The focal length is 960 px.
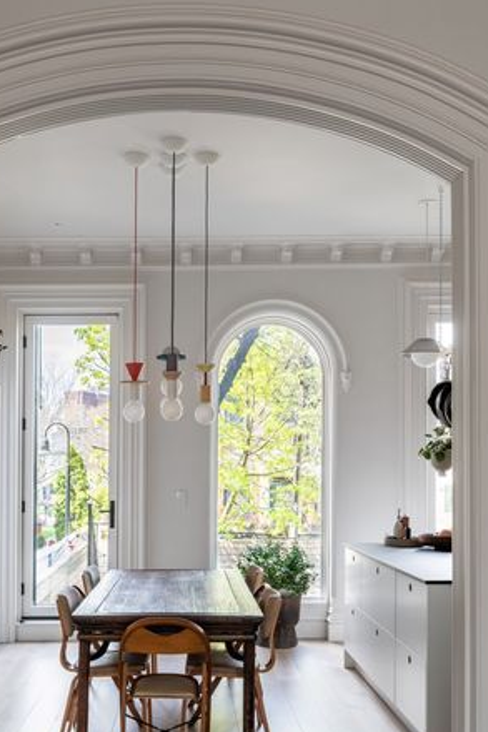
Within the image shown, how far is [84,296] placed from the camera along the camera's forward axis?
7688mm

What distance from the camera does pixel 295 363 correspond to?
8038 millimetres

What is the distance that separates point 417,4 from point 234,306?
4640 millimetres

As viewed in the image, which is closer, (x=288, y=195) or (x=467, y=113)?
(x=467, y=113)

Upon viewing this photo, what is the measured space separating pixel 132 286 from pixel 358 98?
4593 millimetres

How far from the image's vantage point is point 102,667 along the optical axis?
455cm

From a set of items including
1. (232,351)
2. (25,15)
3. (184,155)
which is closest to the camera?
(25,15)

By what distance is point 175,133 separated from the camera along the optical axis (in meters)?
5.24

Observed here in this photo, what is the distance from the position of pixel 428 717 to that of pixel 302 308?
12.9 ft

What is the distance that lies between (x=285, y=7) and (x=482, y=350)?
1.31 meters

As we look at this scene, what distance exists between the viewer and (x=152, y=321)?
7744mm

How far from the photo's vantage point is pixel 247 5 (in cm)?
323

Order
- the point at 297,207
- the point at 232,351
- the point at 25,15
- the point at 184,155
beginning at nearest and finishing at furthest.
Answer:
1. the point at 25,15
2. the point at 184,155
3. the point at 297,207
4. the point at 232,351

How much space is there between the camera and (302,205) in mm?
6697

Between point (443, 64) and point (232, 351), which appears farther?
point (232, 351)

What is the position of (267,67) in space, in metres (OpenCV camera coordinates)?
(0.08, -1.00, 3.25)

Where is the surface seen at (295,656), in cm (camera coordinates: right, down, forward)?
(38, 214, 707)

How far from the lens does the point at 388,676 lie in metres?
5.45

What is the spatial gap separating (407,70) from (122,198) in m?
3.45

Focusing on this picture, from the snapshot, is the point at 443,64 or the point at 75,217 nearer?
the point at 443,64

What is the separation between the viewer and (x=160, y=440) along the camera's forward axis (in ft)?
25.2

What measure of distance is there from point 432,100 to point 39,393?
518 cm

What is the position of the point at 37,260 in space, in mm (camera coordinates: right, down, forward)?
(-1650, -845, 7606)
